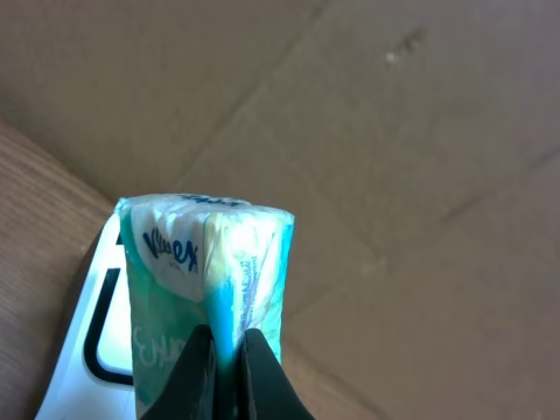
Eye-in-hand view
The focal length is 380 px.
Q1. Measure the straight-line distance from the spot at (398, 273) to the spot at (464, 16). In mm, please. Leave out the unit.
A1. 164

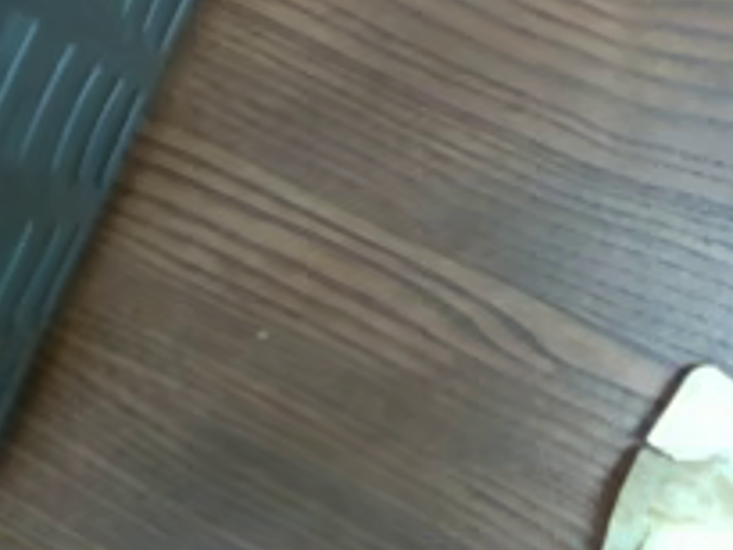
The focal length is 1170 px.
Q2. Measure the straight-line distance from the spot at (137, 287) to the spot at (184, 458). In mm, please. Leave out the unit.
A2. 51

